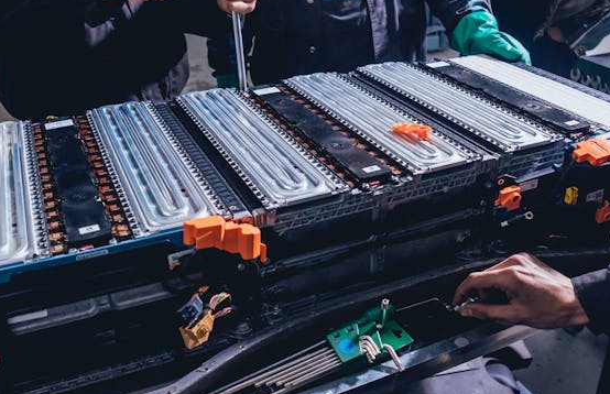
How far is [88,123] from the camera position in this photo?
1659 mm

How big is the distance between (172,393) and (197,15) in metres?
1.34

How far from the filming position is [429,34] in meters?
6.53

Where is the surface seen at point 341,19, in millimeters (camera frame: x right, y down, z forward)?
(148, -715, 2422)

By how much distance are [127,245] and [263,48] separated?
1605mm

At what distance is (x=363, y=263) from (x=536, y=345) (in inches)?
40.8

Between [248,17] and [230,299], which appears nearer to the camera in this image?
[230,299]

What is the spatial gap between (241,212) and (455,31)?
5.02 ft

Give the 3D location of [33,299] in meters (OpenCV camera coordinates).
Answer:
(-0.52, 0.20, 1.17)

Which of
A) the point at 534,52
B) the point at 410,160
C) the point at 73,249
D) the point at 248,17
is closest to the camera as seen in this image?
the point at 73,249

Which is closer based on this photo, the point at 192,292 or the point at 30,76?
the point at 192,292

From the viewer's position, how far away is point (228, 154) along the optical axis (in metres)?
1.45

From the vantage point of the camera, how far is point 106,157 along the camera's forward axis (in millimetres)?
1455

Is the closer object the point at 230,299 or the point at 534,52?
the point at 230,299

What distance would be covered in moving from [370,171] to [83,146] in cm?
73

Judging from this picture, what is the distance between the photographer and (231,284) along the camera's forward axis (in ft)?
4.31

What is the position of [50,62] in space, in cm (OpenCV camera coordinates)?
(-85, -45, 198)

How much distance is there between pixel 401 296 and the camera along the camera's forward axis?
1.51 meters

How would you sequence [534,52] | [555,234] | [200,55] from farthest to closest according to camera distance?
[200,55] → [534,52] → [555,234]

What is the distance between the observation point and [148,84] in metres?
2.15

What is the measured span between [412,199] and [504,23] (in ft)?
7.90

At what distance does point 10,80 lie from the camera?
78.9 inches

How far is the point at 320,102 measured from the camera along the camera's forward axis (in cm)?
175
